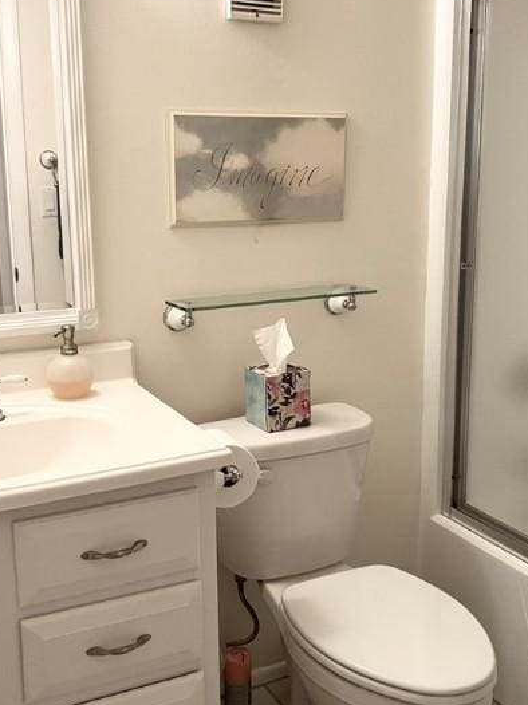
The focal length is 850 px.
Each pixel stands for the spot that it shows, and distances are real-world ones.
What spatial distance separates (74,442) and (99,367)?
234mm

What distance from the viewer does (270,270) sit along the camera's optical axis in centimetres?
204

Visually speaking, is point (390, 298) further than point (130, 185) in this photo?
Yes

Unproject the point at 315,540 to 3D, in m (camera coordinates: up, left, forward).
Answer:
(-0.42, -0.11, 1.91)

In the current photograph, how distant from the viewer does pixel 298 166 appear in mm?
2005

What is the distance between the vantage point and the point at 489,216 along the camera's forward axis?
218 cm

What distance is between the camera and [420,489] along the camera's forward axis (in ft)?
7.78

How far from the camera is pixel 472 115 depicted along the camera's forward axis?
7.07 ft

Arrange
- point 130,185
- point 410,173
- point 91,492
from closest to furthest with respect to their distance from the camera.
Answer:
1. point 91,492
2. point 130,185
3. point 410,173

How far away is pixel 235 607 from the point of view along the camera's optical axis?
2.12 meters

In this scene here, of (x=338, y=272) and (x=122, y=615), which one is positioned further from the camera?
(x=338, y=272)

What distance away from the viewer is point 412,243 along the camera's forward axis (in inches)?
87.5

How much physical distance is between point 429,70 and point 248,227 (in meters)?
0.64

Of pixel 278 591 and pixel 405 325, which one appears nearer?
pixel 278 591

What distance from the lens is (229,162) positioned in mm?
1923

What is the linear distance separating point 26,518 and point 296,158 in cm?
108

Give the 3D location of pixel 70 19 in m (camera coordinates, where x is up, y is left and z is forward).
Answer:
(0.67, 0.39, 1.68)

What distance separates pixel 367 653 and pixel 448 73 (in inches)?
54.8

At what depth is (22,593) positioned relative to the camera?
1349 mm

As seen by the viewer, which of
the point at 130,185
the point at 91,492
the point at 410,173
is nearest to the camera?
the point at 91,492

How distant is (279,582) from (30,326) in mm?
781

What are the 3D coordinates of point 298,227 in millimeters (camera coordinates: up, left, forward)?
(302, -82, 2052)

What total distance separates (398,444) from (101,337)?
0.89 m
